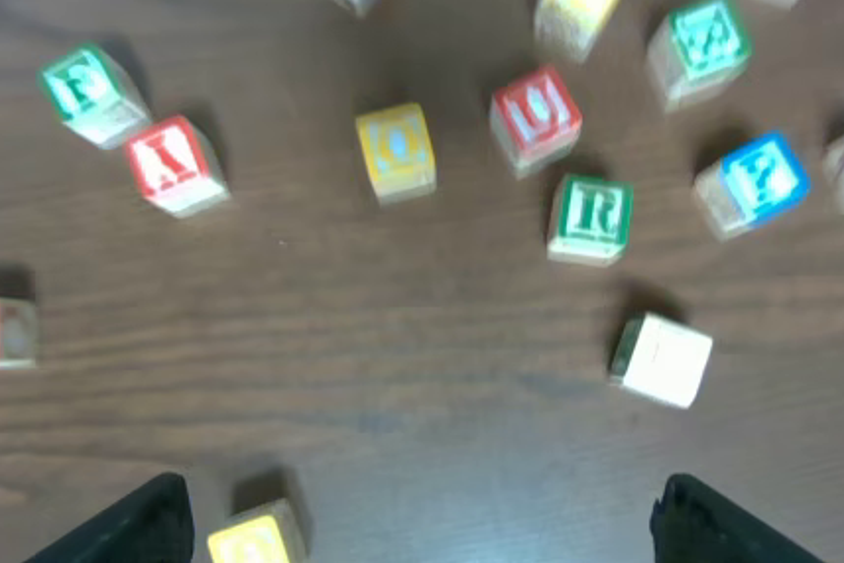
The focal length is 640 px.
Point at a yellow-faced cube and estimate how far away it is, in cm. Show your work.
Pixel: (394, 134)
Edges: (387, 109), (408, 197)
Span in pixels = sqrt((408 - 387)**2 + (197 - 109)**2) = 90 px
Physical span ~ 4.2 cm
Depth = focal length * physical span / span in pixels = 640 * 4.2 / 90 = 29.9 cm
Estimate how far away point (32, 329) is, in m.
0.305
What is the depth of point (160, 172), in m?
0.282
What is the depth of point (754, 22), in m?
0.310
